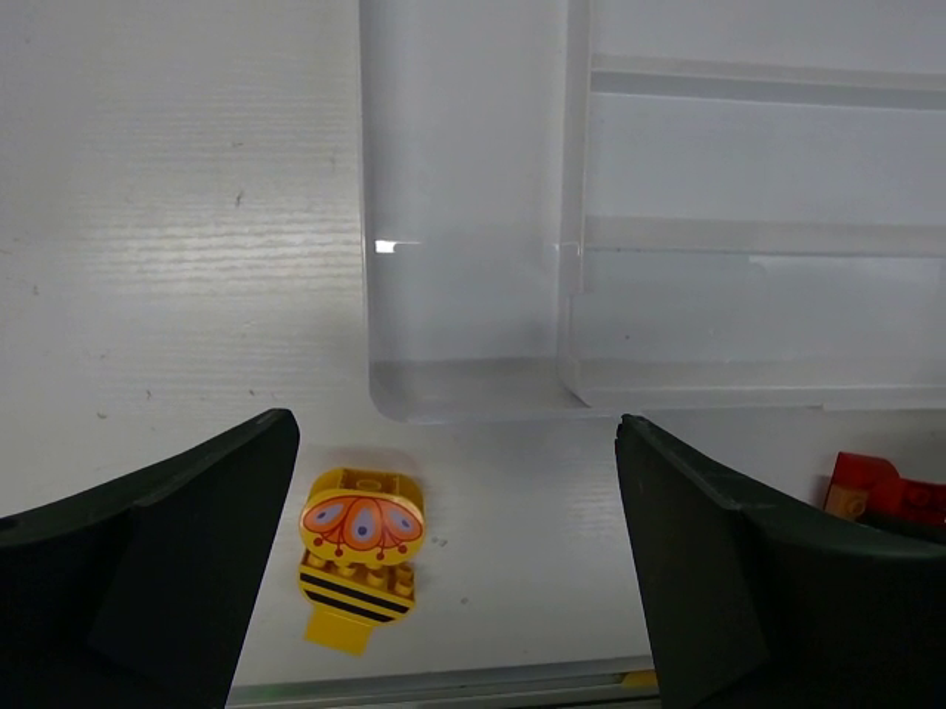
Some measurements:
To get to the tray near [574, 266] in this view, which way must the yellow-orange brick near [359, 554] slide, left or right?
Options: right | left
right
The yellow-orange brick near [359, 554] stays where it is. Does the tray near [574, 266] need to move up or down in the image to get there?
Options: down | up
down
